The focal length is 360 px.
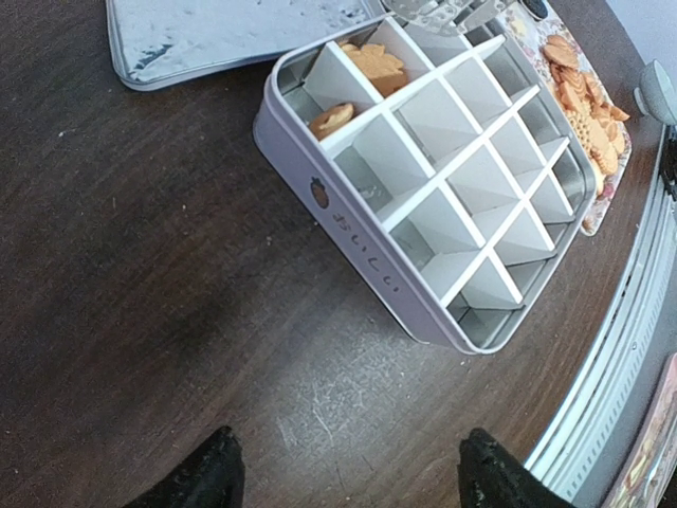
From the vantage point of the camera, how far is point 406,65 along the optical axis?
0.591ft

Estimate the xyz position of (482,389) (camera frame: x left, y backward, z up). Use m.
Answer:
(-0.099, -0.239, -0.092)

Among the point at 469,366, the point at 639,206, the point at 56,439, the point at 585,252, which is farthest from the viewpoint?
the point at 639,206

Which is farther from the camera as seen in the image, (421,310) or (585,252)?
(585,252)

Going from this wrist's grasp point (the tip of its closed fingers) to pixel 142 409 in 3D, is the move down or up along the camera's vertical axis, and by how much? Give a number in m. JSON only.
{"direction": "down", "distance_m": 0.024}

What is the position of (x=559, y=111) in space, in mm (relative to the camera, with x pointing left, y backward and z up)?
(-156, -215, 113)

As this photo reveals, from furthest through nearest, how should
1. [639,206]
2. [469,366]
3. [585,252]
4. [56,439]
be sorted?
1. [639,206]
2. [585,252]
3. [469,366]
4. [56,439]

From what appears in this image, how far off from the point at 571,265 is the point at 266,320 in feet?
0.90

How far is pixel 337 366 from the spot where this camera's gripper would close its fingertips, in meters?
0.11

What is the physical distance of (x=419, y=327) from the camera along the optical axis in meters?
0.20

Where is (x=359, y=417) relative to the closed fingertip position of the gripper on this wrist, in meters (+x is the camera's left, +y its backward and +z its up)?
(-0.006, -0.110, -0.039)

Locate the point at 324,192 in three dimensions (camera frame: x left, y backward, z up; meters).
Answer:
(0.011, -0.167, 0.035)

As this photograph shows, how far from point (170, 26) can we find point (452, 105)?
0.587 ft

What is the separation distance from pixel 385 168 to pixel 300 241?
6.3 centimetres

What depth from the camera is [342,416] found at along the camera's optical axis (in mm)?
199

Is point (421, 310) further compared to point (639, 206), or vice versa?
point (639, 206)

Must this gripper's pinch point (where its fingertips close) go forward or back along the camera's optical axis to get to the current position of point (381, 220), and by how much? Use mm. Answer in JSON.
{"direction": "forward", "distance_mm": 64}

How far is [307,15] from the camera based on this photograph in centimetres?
20.3

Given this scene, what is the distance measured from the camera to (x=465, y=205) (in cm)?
22.8

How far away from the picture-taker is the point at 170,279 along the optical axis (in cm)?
16.9

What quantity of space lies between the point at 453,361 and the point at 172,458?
0.19 m

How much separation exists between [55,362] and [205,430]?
9.2 cm

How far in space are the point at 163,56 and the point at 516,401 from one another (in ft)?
1.15

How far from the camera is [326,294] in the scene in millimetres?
200

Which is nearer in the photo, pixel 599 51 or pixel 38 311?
pixel 38 311

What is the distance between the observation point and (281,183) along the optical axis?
19.4cm

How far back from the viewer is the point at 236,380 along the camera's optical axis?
0.586 feet
